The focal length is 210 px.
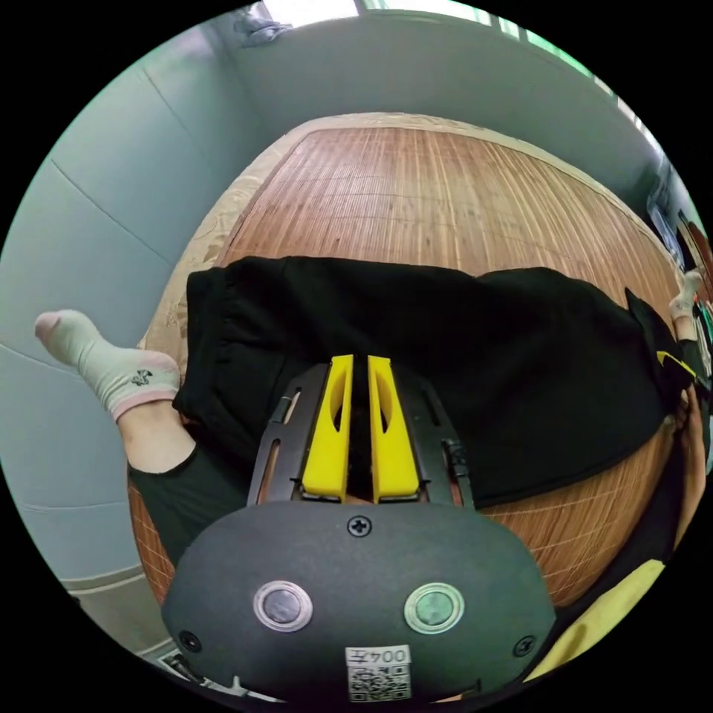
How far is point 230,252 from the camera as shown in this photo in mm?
270

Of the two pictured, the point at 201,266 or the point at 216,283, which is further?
the point at 201,266

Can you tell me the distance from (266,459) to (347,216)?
0.337 metres

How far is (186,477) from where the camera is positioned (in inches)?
6.30

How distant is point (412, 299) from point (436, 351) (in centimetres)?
5.7

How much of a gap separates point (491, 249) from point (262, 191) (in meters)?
0.430

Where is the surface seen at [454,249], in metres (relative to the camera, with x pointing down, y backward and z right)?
(-0.160, -0.250, 0.134)

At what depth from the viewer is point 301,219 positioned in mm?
282

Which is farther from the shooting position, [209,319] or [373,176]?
[373,176]

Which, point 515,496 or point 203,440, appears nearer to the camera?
point 515,496

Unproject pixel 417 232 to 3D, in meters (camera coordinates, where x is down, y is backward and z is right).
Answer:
(-0.188, -0.260, 0.083)

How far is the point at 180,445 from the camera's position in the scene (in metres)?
0.176

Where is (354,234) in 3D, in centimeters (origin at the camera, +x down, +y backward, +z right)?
(-18.5, -26.7, -0.7)

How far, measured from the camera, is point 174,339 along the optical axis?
243 millimetres

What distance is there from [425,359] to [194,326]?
27.3 cm

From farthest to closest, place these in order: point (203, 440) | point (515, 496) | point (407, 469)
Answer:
1. point (203, 440)
2. point (515, 496)
3. point (407, 469)

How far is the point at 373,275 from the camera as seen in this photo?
0.653 feet

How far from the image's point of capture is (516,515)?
159 millimetres

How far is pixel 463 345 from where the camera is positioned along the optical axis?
0.649 feet

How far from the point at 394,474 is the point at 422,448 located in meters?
0.015

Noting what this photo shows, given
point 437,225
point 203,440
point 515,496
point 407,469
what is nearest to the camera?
point 407,469

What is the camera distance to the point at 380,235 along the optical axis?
26.3cm

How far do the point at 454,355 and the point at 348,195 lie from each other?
0.316 m
